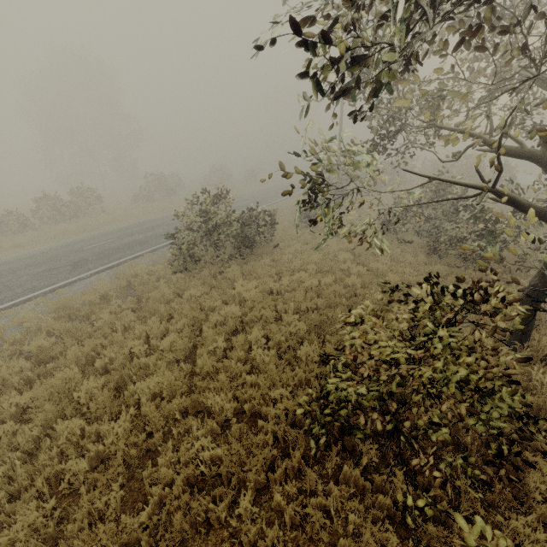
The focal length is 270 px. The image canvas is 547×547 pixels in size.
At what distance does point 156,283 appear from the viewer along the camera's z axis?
34.7ft

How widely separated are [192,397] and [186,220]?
7362 millimetres

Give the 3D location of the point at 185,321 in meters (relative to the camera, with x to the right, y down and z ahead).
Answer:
(-2.57, 1.42, 8.02)

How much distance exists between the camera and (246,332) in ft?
26.5

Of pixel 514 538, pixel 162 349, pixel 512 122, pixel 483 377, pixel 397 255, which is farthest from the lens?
pixel 397 255

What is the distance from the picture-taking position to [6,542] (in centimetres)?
346

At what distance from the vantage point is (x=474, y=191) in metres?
24.5

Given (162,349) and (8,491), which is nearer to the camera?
(8,491)

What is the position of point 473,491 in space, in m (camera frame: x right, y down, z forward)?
(2.47, 2.70, 3.38)

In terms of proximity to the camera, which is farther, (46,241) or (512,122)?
(46,241)

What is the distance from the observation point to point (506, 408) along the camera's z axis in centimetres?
310

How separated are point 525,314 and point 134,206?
32.3 m

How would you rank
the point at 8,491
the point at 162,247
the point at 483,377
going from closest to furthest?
the point at 483,377 → the point at 8,491 → the point at 162,247

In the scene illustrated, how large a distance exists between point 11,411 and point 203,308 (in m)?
4.99

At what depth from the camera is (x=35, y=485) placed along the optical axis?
13.5ft

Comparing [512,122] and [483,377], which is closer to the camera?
[483,377]

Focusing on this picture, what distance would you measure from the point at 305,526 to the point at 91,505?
3089mm

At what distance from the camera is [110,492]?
12.9 ft

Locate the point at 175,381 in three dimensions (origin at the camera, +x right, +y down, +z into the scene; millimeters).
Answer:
(-2180, 2409, 6094)

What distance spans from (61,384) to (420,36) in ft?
26.2

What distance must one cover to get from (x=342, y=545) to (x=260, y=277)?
814cm
